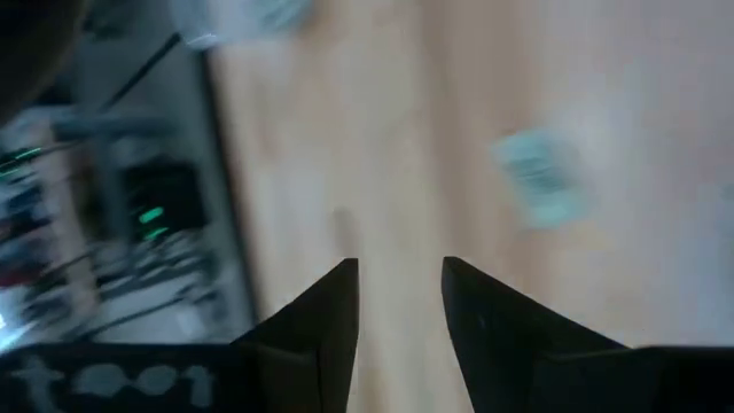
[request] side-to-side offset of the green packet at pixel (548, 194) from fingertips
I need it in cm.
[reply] Close to 9.6 centimeters to the right.
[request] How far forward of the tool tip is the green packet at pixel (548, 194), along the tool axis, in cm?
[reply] Estimated 11.4 centimeters.
